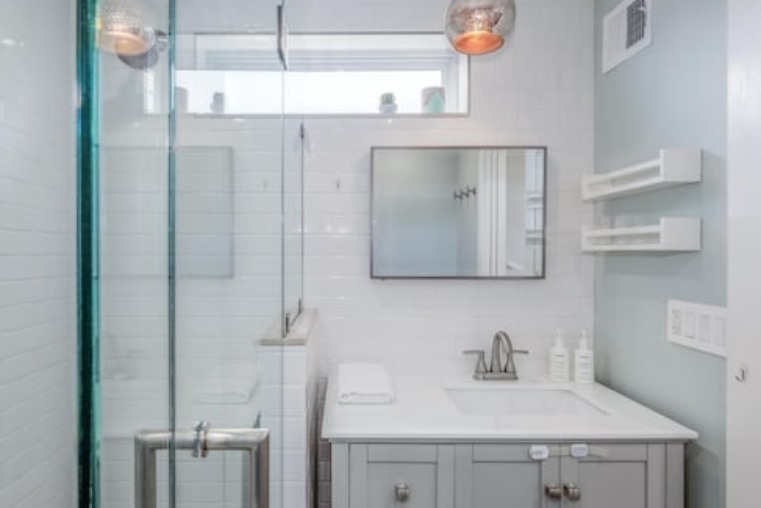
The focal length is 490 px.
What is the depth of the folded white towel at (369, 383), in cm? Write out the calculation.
Endpoints: (337, 389), (393, 389)
Physical size ≈ 19.7 cm
Apparent size = 393 − 337 = 56 px
Depth = focal length × physical size / apparent size = 490 × 19.7 / 56 = 172.4 cm
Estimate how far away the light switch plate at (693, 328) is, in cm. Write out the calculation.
Endpoints: (666, 328), (726, 328)
Physical size ≈ 17.7 cm
Apparent size = 726 − 666 = 60 px
Depth = focal length × physical size / apparent size = 490 × 17.7 / 60 = 144.6 cm
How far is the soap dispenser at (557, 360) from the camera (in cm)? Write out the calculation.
Endpoints: (559, 331), (558, 381)
Physical size ≈ 20.3 cm
Apparent size = √((559 − 558)² + (381 − 331)²) = 50 px
Depth = focal length × physical size / apparent size = 490 × 20.3 / 50 = 198.9 cm
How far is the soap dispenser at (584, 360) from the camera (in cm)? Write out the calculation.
Endpoints: (583, 330), (583, 384)
Physical size ≈ 21.5 cm
Apparent size = 384 − 330 = 54 px
Depth = focal length × physical size / apparent size = 490 × 21.5 / 54 = 195.1 cm
